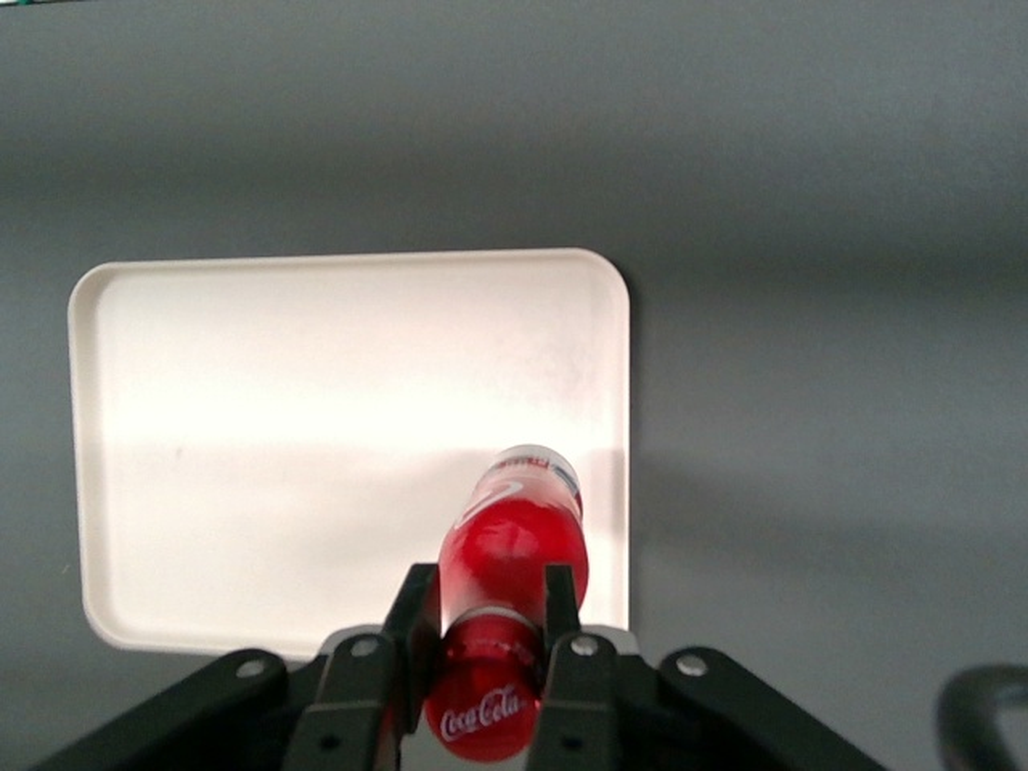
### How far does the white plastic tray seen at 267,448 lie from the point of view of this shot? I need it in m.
0.416 meters

